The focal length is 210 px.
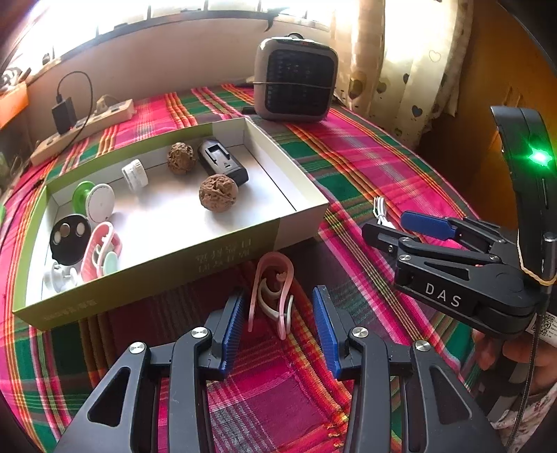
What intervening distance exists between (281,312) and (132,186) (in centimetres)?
16.5

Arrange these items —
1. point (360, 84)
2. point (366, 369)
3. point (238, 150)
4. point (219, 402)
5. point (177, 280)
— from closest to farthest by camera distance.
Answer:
1. point (366, 369)
2. point (219, 402)
3. point (177, 280)
4. point (238, 150)
5. point (360, 84)

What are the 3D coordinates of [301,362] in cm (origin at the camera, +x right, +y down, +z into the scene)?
(1.3, 7.1, 10.6)

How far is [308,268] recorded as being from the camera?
0.146 meters

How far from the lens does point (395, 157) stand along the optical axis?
0.918 feet

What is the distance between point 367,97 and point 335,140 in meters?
0.253

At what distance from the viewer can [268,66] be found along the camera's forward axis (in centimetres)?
21.5

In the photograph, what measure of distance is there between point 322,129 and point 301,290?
10.19 inches

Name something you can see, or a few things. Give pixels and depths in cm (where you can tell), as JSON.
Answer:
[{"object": "white cap", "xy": [134, 174], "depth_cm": 15.1}, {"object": "black disc", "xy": [68, 237]}, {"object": "pink clip", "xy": [269, 289], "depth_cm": 12.7}, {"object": "green-and-white spool", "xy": [94, 202]}, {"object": "box", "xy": [223, 258], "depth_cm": 12.2}, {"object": "black charger", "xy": [223, 162], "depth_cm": 17.2}]

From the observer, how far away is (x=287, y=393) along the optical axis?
9.5 cm

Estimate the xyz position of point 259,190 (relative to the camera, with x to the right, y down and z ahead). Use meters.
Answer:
(-0.016, -0.040, 0.183)

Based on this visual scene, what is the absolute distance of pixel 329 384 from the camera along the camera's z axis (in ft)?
0.326

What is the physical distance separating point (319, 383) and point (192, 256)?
100 mm

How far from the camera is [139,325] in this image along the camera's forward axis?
0.339ft

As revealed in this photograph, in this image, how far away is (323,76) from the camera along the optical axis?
232 mm

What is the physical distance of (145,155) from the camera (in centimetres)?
17.6

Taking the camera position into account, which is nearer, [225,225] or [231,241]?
[231,241]
